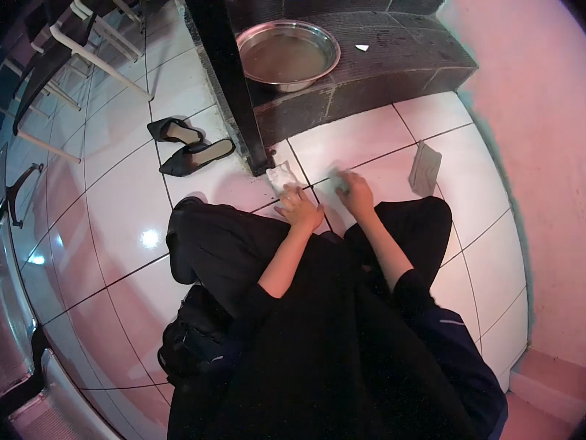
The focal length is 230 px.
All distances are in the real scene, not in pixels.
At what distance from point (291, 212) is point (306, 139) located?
0.244 metres

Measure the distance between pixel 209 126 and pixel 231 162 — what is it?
161 millimetres

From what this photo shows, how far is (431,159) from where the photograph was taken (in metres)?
0.621

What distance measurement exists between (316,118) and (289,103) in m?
0.143

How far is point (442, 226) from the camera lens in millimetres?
480

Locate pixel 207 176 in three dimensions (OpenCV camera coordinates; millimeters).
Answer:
(-249, -128, 619)

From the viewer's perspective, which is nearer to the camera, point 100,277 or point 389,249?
point 389,249

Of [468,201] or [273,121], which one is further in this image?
[468,201]

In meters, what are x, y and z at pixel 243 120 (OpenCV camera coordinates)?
(-0.083, -0.168, 0.349)

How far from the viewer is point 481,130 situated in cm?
64.1

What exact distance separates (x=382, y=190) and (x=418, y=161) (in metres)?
0.171

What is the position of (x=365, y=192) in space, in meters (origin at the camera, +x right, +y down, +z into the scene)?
(0.172, -0.066, 0.513)

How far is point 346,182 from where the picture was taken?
54.5 centimetres

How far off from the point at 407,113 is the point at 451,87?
31.5 centimetres

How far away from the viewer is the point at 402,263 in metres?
0.401

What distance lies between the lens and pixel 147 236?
0.581m

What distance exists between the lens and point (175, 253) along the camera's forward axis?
1.784 feet

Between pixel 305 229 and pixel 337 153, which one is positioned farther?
pixel 337 153

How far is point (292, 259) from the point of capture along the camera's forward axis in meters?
0.451

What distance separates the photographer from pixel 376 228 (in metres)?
0.470

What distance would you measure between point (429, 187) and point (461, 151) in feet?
0.803

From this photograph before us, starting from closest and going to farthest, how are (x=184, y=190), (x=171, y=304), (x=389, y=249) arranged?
1. (x=389, y=249)
2. (x=171, y=304)
3. (x=184, y=190)

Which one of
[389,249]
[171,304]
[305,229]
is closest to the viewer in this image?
[389,249]
